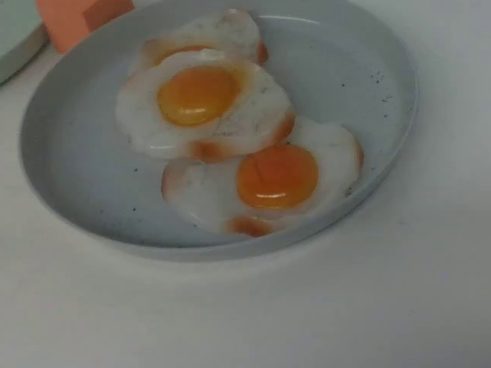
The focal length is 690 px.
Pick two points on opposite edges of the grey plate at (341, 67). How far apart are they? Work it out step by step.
Physical size ≈ 18.7 cm
Edges: (21, 143), (415, 104)
Size in pixels = √((415 − 21)² + (143 − 104)²) = 396 px
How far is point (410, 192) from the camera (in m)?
0.306
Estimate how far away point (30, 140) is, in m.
0.329
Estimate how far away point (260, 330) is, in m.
0.261
